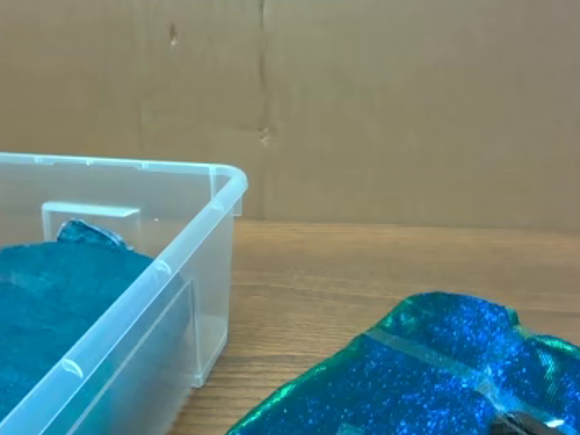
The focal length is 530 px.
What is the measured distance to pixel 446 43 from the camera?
1.872 ft

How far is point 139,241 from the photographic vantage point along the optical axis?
42.6 cm

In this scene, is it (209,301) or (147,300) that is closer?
(147,300)

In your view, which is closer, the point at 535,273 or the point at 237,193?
the point at 237,193

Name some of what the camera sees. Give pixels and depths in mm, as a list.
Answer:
- blue sparkly garment (455, 411): 290 mm
- cardboard wall (455, 85): 584 mm
- container (128, 329): 225 mm

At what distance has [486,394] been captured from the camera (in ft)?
0.980

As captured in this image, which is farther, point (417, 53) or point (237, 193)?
point (417, 53)

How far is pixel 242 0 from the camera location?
56.9 centimetres

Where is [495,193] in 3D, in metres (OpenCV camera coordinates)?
(0.229, -0.026, 0.622)

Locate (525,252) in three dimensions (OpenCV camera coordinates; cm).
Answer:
(24.2, 3.7, 57.3)

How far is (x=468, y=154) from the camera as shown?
609 millimetres

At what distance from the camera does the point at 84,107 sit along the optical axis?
61.9cm

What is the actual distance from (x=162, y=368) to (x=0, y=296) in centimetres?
12.8

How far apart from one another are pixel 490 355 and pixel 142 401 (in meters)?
0.205

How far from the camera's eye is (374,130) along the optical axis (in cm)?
60.7

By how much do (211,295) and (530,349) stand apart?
0.652 ft

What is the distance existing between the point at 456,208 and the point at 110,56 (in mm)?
433

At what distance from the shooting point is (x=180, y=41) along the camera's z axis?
58.7 cm
